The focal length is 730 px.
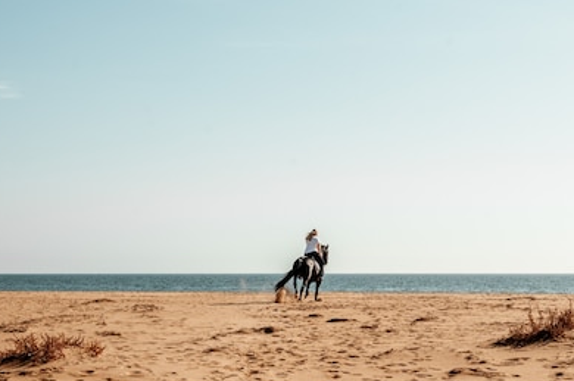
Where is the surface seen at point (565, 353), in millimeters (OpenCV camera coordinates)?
(4986, 2930, 12886)

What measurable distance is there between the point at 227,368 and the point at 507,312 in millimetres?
10839

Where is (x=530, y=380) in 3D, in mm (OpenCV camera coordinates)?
(3760, 2935, 11179)

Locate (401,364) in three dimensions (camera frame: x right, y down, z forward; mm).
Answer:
(1988, 3018, 12743)

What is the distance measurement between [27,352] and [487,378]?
7.49m

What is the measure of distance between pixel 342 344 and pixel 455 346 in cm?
228

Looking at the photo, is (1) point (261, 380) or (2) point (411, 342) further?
(2) point (411, 342)

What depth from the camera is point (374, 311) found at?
22318 millimetres

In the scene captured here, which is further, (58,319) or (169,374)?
(58,319)

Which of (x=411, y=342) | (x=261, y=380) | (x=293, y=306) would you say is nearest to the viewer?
(x=261, y=380)

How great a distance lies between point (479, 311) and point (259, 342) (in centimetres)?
831

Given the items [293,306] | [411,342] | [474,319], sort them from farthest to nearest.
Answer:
[293,306]
[474,319]
[411,342]

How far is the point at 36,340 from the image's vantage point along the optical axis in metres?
13.6

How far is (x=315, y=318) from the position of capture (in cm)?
2014

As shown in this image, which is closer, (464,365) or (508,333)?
(464,365)

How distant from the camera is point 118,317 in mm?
19898

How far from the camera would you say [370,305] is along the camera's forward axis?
25.2 metres

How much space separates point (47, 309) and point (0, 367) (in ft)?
38.5

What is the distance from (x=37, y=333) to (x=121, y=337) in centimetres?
188

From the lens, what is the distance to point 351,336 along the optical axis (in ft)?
52.9

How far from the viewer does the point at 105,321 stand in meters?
18.7

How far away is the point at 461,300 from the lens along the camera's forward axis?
26575 millimetres

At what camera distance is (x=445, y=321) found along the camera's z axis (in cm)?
1820
